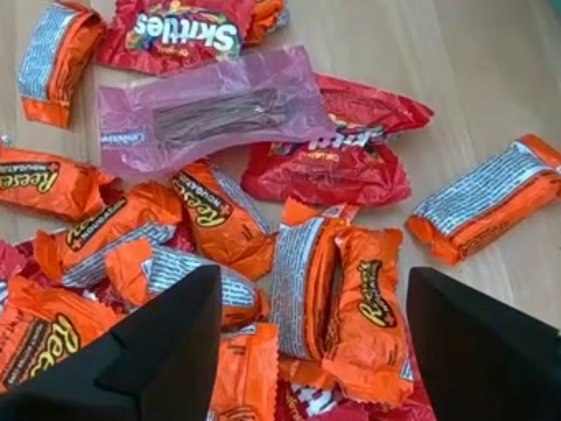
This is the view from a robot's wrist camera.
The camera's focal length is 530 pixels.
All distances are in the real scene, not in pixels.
range the point at (x=384, y=145) to the point at (x=315, y=382) ... 10.9 centimeters.
range the point at (x=282, y=168) to the point at (x=96, y=242) ... 9.2 centimeters.
the point at (x=282, y=168) depth from viewpoint ... 25.1 centimeters.
the point at (x=315, y=382) vs the point at (x=528, y=341) nearer ... The point at (x=528, y=341).
the point at (x=96, y=242) depth value ... 23.7 centimeters.
